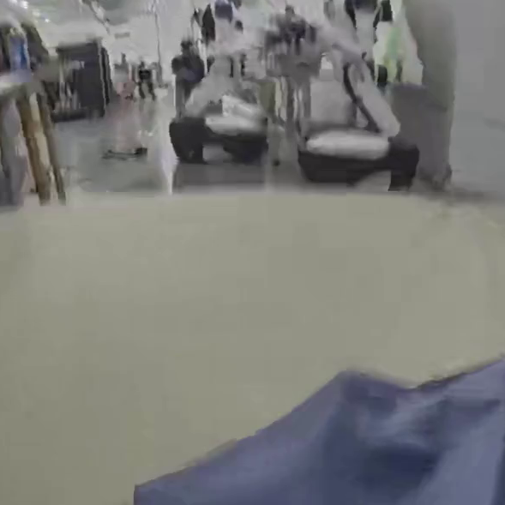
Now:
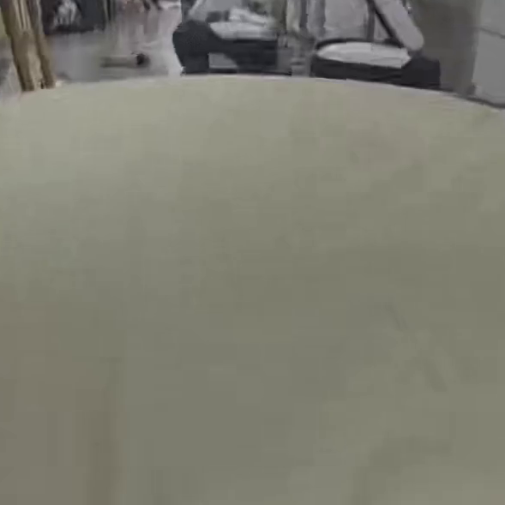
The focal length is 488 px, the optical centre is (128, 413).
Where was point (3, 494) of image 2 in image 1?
[109, 504]
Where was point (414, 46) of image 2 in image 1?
[392, 133]
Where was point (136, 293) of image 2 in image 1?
[177, 382]
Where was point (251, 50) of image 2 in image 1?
[242, 141]
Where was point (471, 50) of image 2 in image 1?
[446, 132]
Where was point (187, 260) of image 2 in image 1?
[209, 358]
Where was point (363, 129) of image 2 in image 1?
[337, 240]
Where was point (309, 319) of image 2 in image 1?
[291, 397]
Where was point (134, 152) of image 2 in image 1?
[159, 268]
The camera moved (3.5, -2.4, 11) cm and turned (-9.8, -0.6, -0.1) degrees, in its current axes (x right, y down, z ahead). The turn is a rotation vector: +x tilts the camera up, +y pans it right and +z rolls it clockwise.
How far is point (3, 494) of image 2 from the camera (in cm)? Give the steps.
Same point in image 1: (109, 504)
Lens distortion: small
With the camera's turn undone = (109, 504) rotated by (9.8, 0.6, 0.1) degrees = (114, 419)
Parallax in x = 114 - 3 = 111 px
Pixels from centre = 114 - 128 = -14 px
Depth = (focal length * move right - pixels from centre * move ahead) / parallax = (488 * 3.5 - (-14) * 11) / 111 = (1708 - (-154)) / 111 = 1862 / 111 = 16.8 cm
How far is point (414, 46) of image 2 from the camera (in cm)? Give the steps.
Same point in image 1: (392, 133)
Lens distortion: too large to triangulate
Estimated depth: about 186.9 cm
